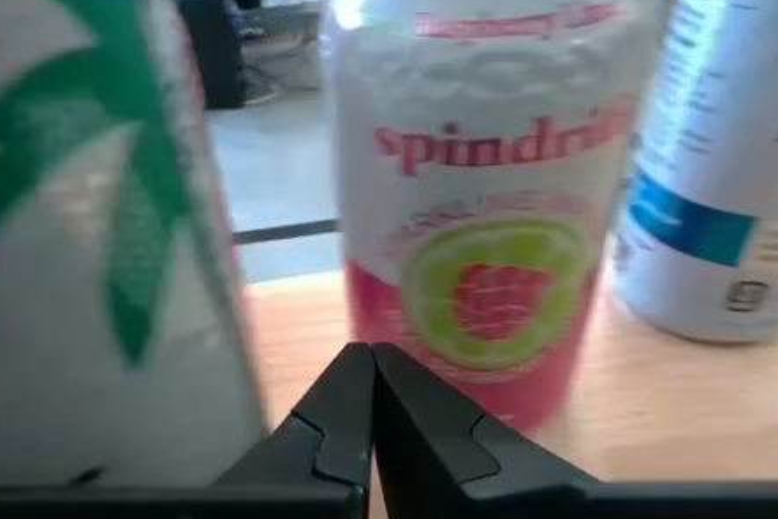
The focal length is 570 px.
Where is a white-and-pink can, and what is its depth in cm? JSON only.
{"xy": [484, 178], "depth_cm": 10.1}
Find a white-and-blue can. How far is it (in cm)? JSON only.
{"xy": [757, 143], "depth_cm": 13.7}
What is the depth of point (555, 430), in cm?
15.8
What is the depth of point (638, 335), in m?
0.182
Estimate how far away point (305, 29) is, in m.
3.119
